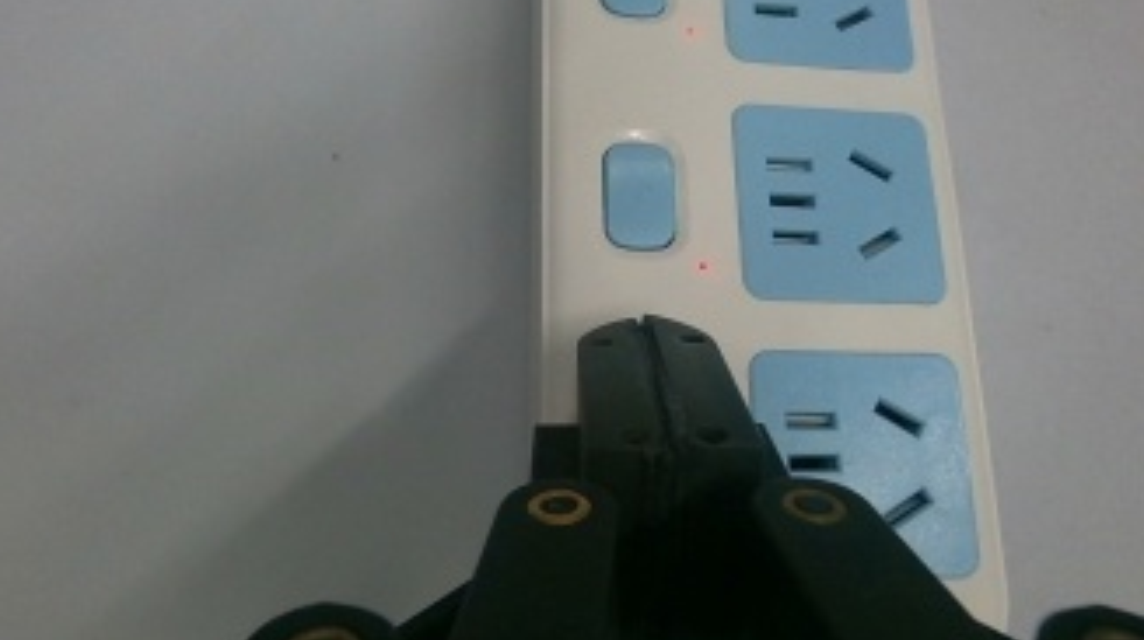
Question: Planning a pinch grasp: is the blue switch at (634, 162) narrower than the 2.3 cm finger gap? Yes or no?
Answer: Yes

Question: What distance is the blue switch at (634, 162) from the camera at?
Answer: About 12.5 cm

